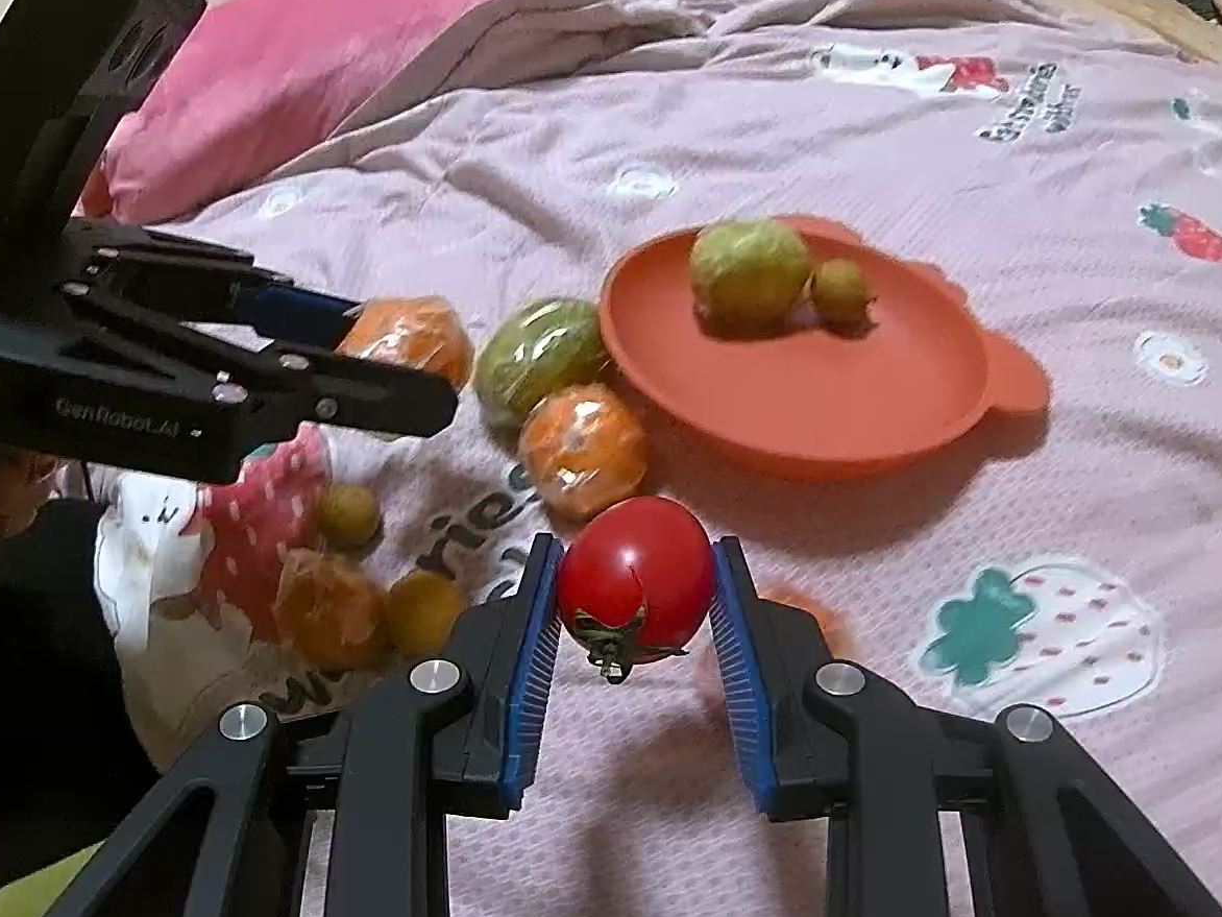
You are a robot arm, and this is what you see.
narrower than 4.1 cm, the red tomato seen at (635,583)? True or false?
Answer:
true
